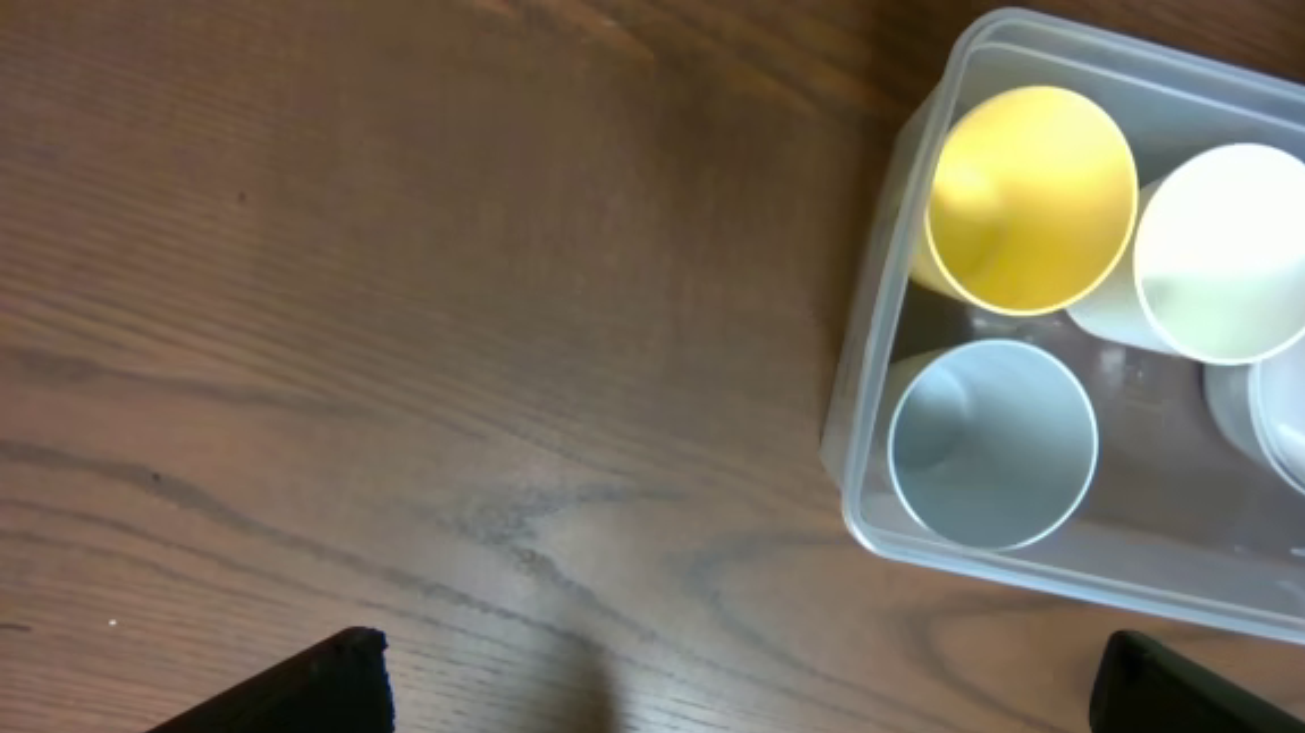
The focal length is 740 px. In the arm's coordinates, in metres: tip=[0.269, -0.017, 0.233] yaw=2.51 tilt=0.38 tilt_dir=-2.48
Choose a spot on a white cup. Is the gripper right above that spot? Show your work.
White cup: pixel (1213, 296)
Where the gripper would land: (671, 433)
Error right in the picture ≈ 0.201 m
Error up in the picture ≈ 0.062 m
Picture right, in the arm's axes = (cos(yaw), sin(yaw)) = (cos(2.51), sin(2.51)) = (-0.807, 0.590)
Picture up, in the arm's axes = (-sin(yaw), cos(yaw)) = (-0.590, -0.807)
Move = error right × picture right + error up × picture up = 0.201 × (-0.807, 0.590) + 0.062 × (-0.590, -0.807) = (-0.199, 0.069) m
New position = tip + move = (0.269, -0.017) + (-0.199, 0.069) = (0.070, 0.052) m
Distance to move = √((-0.199)² + 0.069²) = 0.211 m
Lined up (within 0.02 m)? 0.211 ≥ 0.02, so no
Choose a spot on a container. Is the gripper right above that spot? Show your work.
Container: pixel (1197, 543)
Where the gripper would land: (671, 433)
Error right in the picture ≈ 0.262 m
Error up in the picture ≈ -0.055 m
Picture right, in the arm's axes = (cos(yaw), sin(yaw)) = (cos(2.51), sin(2.51)) = (-0.807, 0.590)
Picture up, in the arm's axes = (-sin(yaw), cos(yaw)) = (-0.590, -0.807)
Move = error right × picture right + error up × picture up = 0.262 × (-0.807, 0.590) + (-0.055) × (-0.590, -0.807) = (-0.179, 0.199) m
New position = tip + move = (0.269, -0.017) + (-0.179, 0.199) = (0.090, 0.182) m
Distance to move = √((-0.179)² + 0.199²) = 0.268 m
Lined up (within 0.02 m)? 0.268 ≥ 0.02, so no
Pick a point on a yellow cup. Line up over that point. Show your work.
Yellow cup: pixel (1036, 184)
Where the gripper would land: (671, 433)
Error right in the picture ≈ 0.142 m
Error up in the picture ≈ 0.107 m
Picture right, in the arm's axes = (cos(yaw), sin(yaw)) = (cos(2.51), sin(2.51)) = (-0.807, 0.590)
Picture up, in the arm's axes = (-sin(yaw), cos(yaw)) = (-0.590, -0.807)
Move = error right × picture right + error up × picture up = 0.142 × (-0.807, 0.590) + 0.107 × (-0.590, -0.807) = (-0.178, -0.003) m
New position = tip + move = (0.269, -0.017) + (-0.178, -0.003) = (0.091, -0.020) m
Distance to move = √((-0.178)² + (-0.003)²) = 0.178 m
Lined up before the move (within 0.02 m)? 0.178 ≥ 0.02, so no
